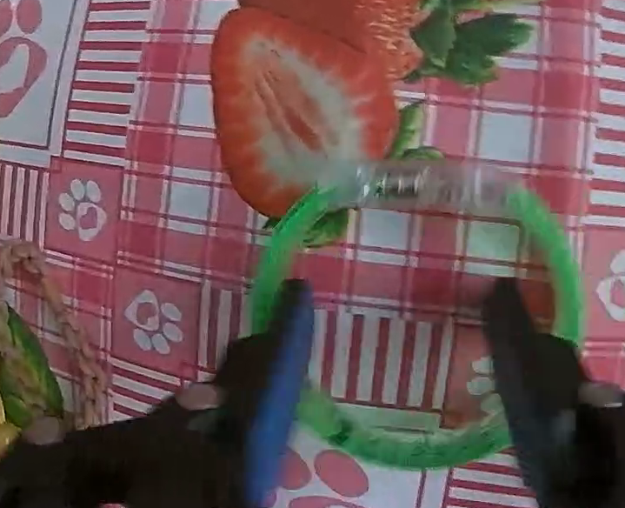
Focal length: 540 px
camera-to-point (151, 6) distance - 14.4 cm
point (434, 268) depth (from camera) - 13.0 cm
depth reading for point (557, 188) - 12.0 cm
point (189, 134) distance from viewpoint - 14.3 cm
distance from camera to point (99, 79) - 15.0 cm
